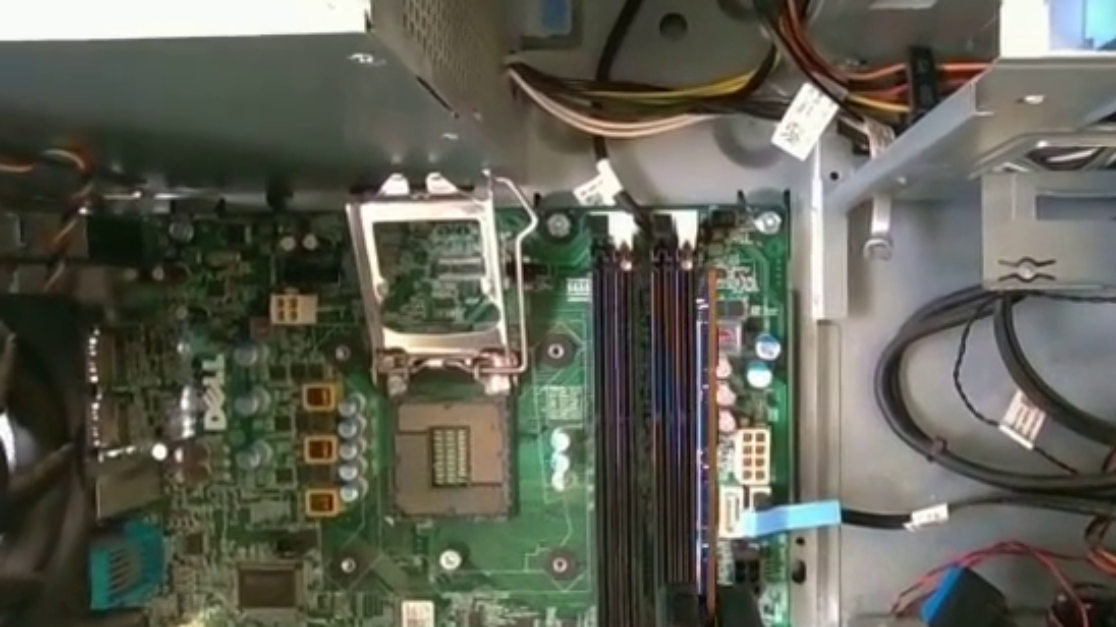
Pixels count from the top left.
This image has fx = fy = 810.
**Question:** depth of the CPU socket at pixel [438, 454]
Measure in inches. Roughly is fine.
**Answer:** Around 11 in.

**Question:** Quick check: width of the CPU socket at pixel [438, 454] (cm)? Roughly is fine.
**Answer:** Roughly 4 cm.

